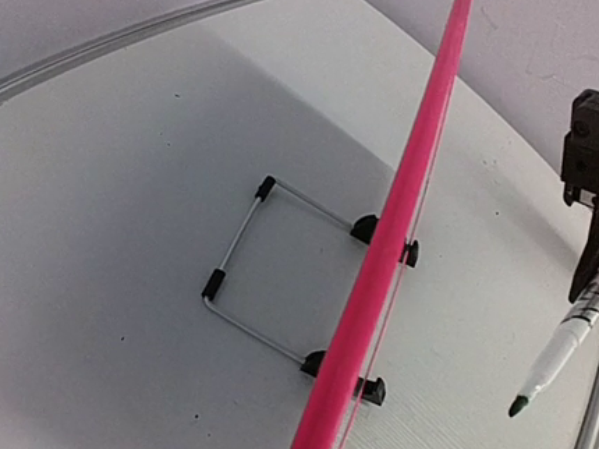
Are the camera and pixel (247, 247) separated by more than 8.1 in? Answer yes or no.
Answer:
yes
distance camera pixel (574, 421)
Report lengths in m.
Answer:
0.466 m
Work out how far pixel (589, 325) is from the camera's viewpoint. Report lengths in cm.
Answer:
13.1 cm
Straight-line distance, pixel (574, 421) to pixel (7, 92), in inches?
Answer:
29.0 in
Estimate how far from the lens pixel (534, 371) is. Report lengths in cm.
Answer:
12.2 cm
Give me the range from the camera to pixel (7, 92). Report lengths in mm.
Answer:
420 mm
